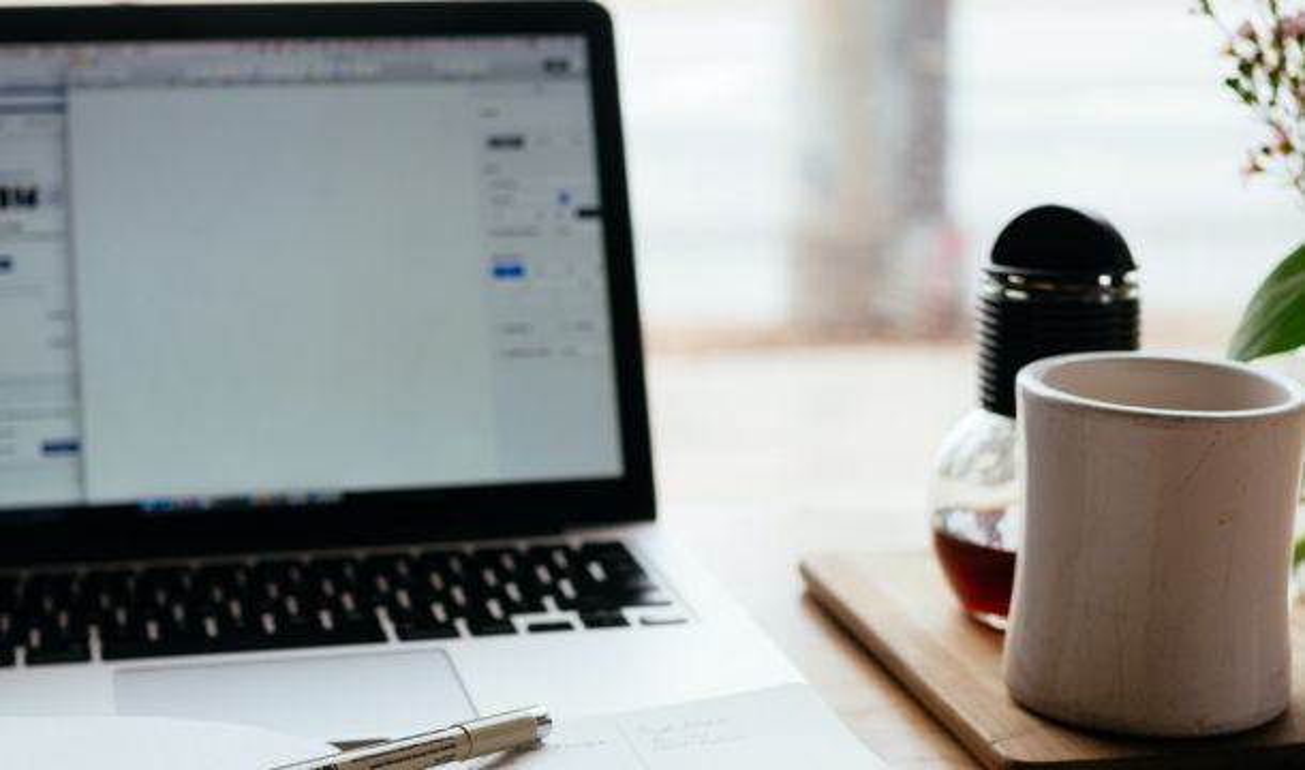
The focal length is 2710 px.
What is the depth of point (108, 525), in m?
0.930
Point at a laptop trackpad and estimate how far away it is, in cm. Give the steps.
Pixel: (306, 694)
Edge pixels: (114, 689), (465, 694)
Size in pixels = √((465 - 114)² + (694 - 689)²) = 351 px
Physical size ≈ 10.5 cm
Depth = focal length × physical size / size in pixels = 2710 × 10.5 / 351 = 81.1 cm
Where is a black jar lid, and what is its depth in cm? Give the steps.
Pixel: (1053, 296)
Edge pixels: (980, 392), (1109, 223)
Size in pixels = √((1109 - 980)² + (392 - 223)²) = 213 px
Physical size ≈ 6.6 cm
Depth = focal length × physical size / size in pixels = 2710 × 6.6 / 213 = 84.0 cm
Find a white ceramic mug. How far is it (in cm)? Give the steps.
Pixel: (1154, 542)
Edge pixels: (1145, 734), (1162, 358)
Size in pixels = √((1162 - 1145)² + (734 - 358)²) = 376 px
Physical size ≈ 10.6 cm
Depth = focal length × physical size / size in pixels = 2710 × 10.6 / 376 = 76.4 cm
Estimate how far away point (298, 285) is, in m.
0.952
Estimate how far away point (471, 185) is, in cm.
96.2
